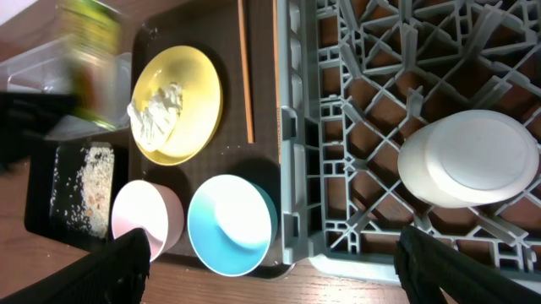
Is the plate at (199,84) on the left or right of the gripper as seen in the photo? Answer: left
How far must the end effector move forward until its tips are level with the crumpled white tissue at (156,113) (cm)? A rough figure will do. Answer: 33 cm
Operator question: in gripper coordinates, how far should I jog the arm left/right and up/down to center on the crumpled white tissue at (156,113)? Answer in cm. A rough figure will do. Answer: left by 17 cm; down by 5 cm
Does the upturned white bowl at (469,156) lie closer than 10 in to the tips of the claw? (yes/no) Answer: yes
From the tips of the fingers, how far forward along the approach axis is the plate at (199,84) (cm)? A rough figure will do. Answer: 35 cm
